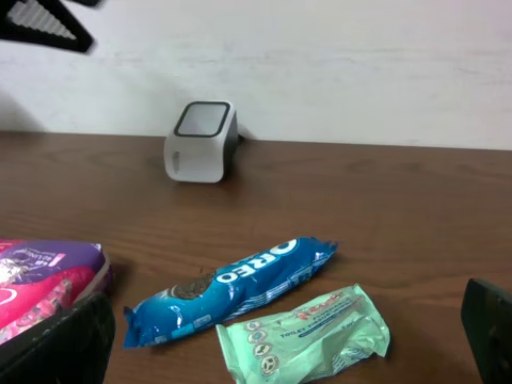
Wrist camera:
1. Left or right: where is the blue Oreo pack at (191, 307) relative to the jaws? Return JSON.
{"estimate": "left"}
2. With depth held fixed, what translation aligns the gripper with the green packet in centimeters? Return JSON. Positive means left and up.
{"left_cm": -0.7, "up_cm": -12.4}
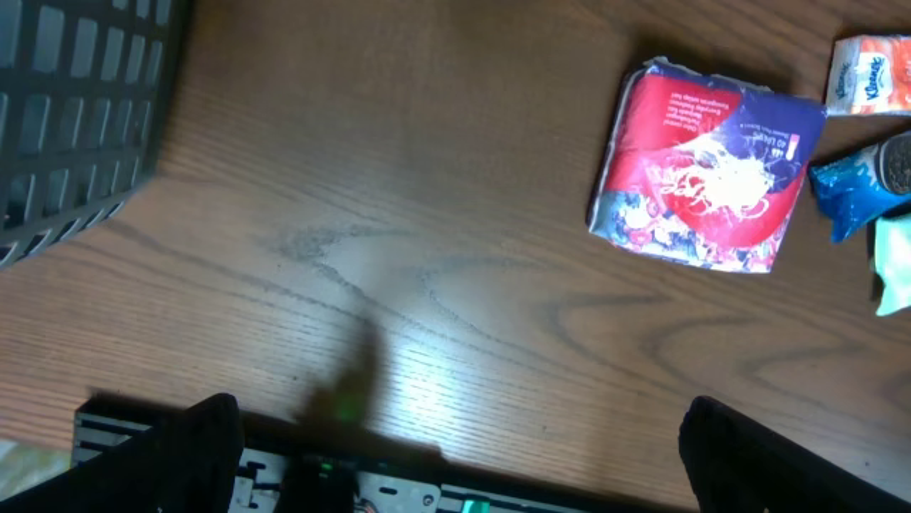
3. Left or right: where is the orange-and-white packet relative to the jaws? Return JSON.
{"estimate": "right"}
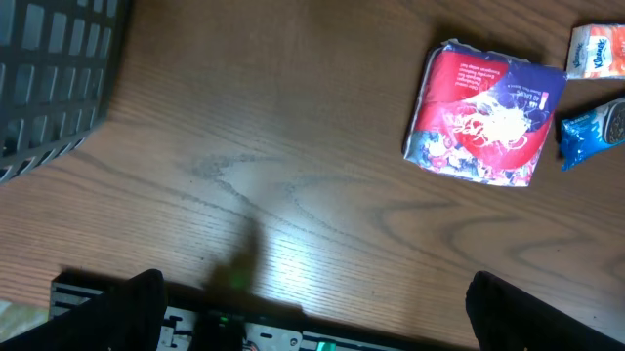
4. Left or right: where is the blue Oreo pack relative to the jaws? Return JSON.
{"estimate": "right"}
